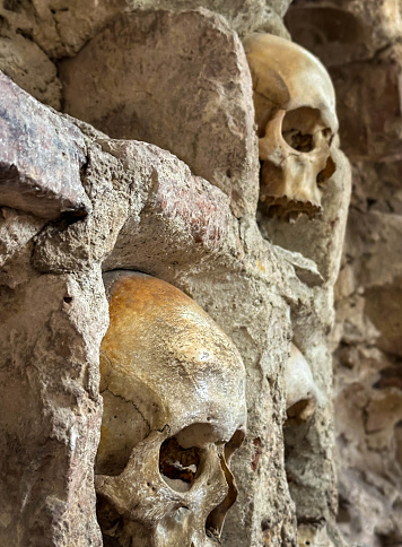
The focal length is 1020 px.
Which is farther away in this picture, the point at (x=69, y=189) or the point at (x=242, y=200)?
the point at (x=242, y=200)
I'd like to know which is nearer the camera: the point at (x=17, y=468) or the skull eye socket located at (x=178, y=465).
the point at (x=17, y=468)
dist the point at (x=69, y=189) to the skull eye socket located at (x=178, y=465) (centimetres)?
about 21.9 centimetres
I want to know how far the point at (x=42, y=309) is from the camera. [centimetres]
about 62.9 centimetres
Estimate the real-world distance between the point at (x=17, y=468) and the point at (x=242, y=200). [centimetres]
about 31.0 centimetres
